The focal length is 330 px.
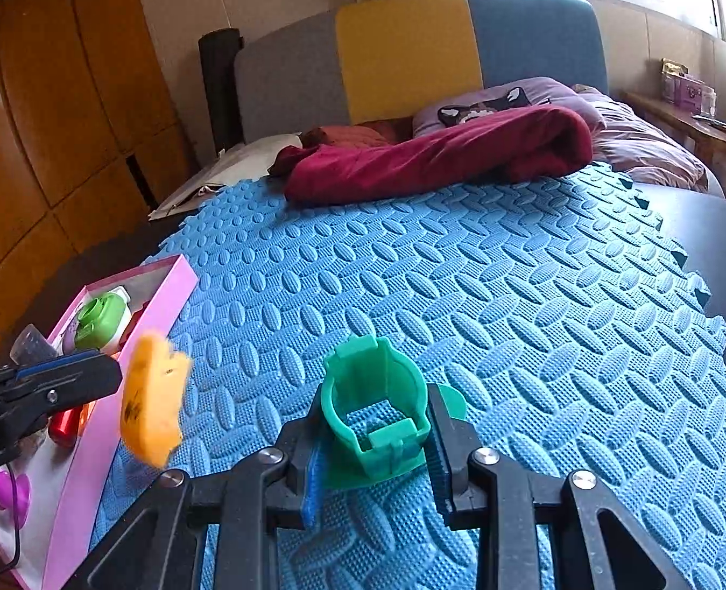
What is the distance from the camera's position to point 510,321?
166 mm

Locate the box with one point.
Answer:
[115, 414]

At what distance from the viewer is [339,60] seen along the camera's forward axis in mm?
753

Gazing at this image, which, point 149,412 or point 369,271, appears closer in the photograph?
point 149,412

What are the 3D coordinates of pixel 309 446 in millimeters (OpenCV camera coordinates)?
(-15, 41, 83)

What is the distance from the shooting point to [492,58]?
0.644m

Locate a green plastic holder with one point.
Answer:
[371,403]

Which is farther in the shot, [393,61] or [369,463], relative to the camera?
[393,61]

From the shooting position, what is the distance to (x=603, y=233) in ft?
0.669

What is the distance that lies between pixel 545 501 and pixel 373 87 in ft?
3.097

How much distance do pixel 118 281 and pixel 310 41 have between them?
86.6 cm

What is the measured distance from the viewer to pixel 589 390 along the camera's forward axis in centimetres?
12.4

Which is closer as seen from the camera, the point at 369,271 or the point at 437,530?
the point at 437,530

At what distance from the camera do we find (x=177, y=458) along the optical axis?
0.472ft

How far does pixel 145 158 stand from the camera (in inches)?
41.42

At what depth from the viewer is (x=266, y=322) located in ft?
0.688

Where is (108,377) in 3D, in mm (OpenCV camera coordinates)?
(-112, 35, 110)

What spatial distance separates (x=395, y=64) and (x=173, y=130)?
1.045m

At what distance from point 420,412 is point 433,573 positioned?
68mm
